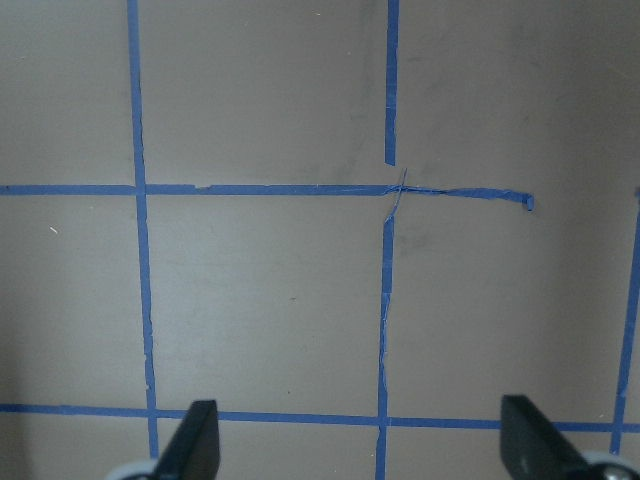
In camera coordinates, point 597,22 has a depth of 41 cm.
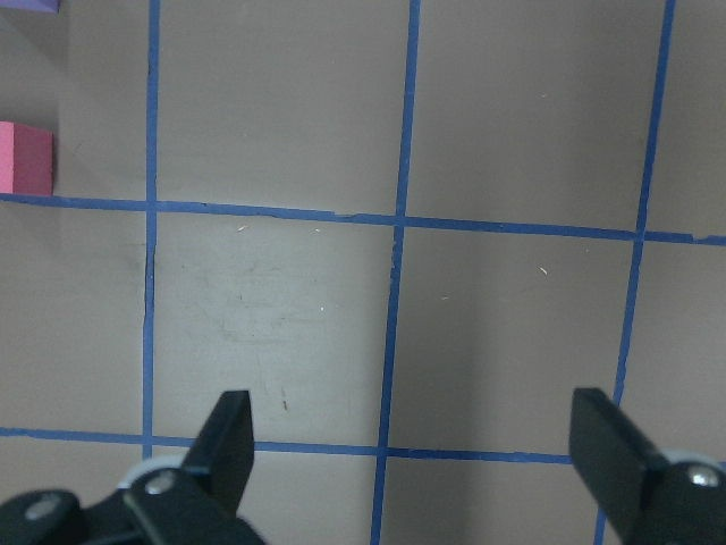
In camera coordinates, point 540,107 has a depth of 51 cm.
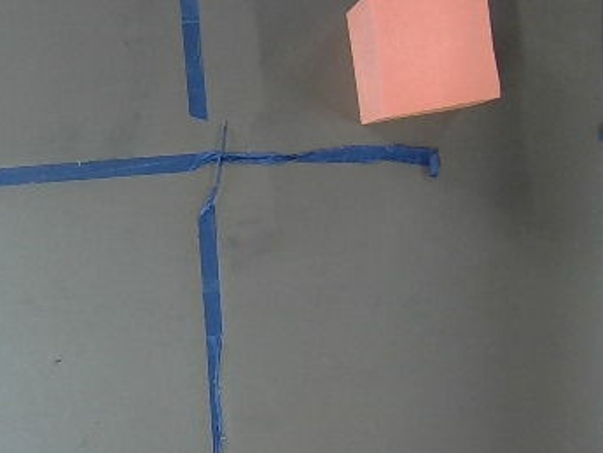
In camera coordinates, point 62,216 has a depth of 45 cm.
